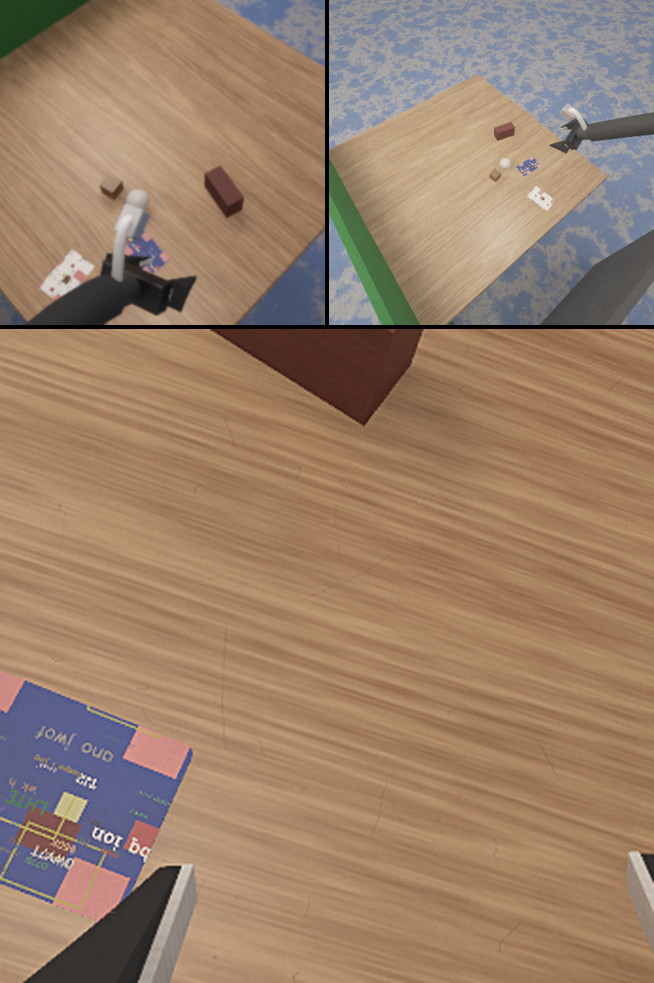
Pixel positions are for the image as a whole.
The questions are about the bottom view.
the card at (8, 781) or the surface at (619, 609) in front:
The card at (8, 781).
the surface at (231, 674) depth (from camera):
28.5 centimeters.
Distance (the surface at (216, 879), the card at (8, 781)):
6.4 centimeters.
